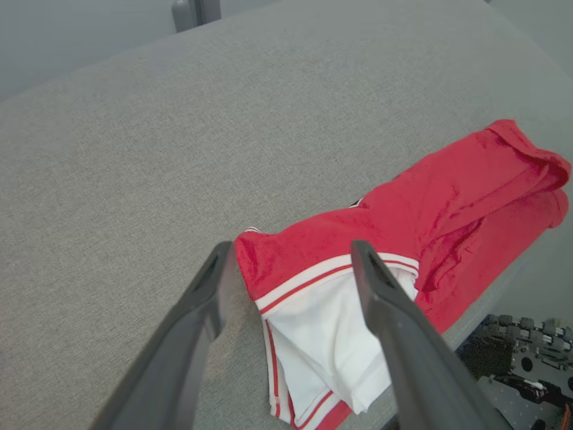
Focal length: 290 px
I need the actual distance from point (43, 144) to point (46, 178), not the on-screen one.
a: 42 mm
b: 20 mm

a

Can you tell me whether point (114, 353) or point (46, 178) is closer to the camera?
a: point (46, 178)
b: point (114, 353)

b

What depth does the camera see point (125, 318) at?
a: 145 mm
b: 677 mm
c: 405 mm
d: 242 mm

d

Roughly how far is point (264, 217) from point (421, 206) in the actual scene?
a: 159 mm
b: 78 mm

a

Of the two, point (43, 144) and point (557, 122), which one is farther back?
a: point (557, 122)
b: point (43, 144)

a

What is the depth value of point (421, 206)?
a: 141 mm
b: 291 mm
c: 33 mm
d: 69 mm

b

